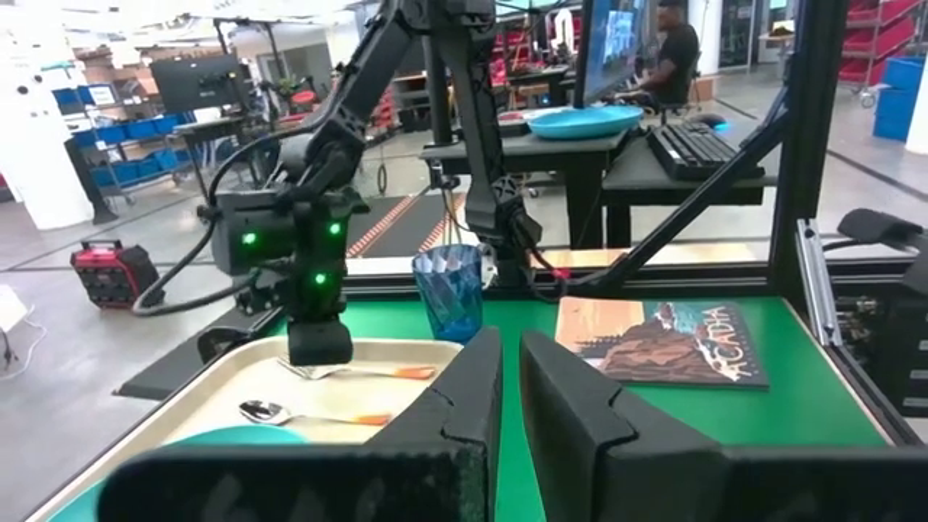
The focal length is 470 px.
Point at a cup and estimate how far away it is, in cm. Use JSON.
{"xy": [445, 266], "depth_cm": 61.8}
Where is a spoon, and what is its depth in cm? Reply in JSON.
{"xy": [263, 412], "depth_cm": 53.6}
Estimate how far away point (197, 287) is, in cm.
327.9
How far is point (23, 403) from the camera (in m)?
2.316
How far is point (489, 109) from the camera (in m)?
0.582
